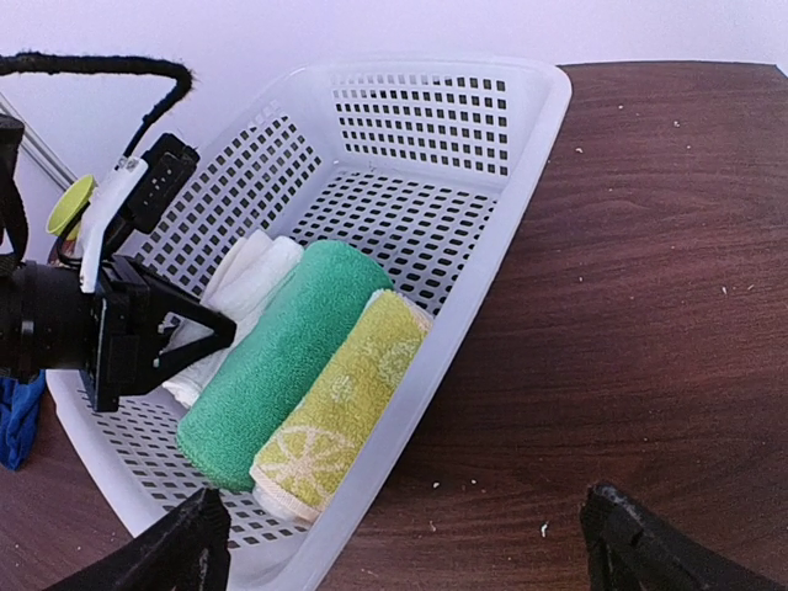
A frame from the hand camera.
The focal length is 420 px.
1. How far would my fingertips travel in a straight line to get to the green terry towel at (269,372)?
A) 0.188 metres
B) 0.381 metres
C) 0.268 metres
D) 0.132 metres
D
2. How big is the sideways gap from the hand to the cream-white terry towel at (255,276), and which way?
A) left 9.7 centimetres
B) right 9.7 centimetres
A
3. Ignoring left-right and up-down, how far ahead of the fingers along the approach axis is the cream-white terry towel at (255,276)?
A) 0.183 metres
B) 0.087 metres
A
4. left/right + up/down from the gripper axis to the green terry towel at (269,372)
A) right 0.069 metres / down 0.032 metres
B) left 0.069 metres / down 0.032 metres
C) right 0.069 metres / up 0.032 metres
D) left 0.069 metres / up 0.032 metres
B
